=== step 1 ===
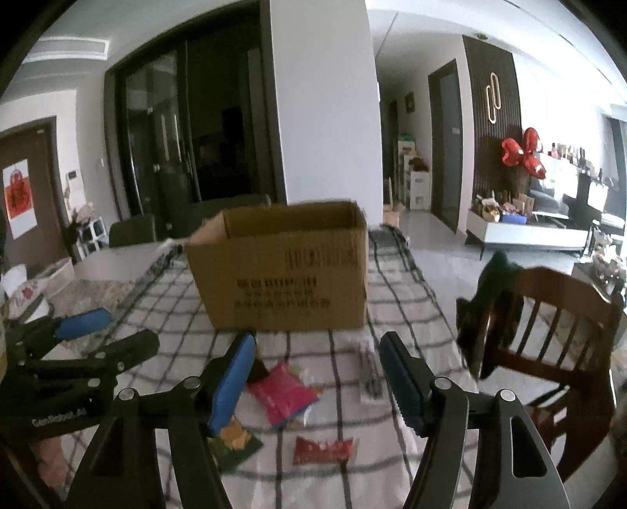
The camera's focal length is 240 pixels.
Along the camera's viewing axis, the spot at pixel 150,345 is twelve centimetres out.
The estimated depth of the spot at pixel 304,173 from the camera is one hundred thirty-five centimetres.
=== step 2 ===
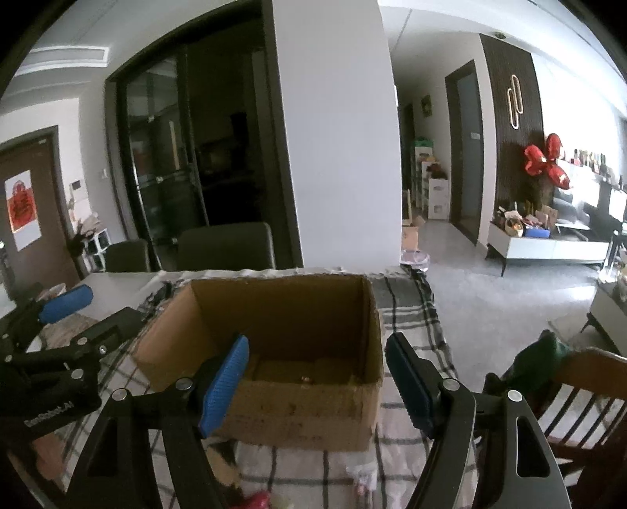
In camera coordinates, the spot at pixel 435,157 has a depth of three hundred thirteen centimetres.
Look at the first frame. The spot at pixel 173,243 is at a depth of seventy-five centimetres.
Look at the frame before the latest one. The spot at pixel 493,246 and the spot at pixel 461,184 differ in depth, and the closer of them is the spot at pixel 493,246.
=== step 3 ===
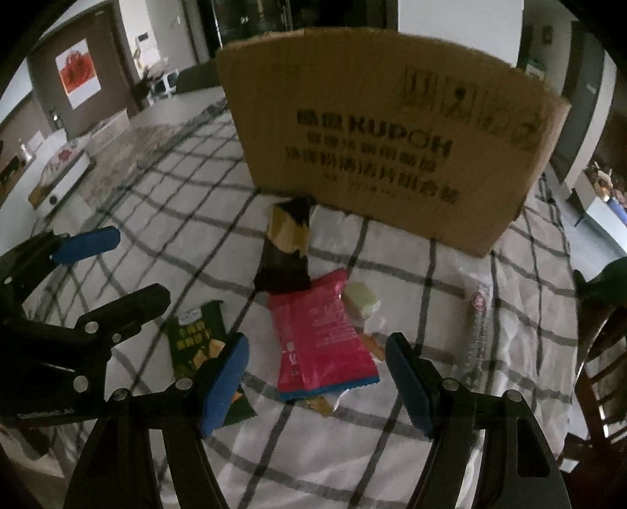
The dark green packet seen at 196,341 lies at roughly fourteen centimetres from the camera.
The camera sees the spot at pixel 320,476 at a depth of ten centimetres.
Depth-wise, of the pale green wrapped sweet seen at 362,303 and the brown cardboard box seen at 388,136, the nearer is the brown cardboard box.
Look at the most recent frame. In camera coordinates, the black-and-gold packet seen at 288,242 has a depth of seventeen centimetres.
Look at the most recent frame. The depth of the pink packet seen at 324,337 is thirteen centimetres.
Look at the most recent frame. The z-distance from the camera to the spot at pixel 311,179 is nineteen centimetres.
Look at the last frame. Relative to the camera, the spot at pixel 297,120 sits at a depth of fourteen centimetres.
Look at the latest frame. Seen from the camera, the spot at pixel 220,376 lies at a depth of eight centimetres.
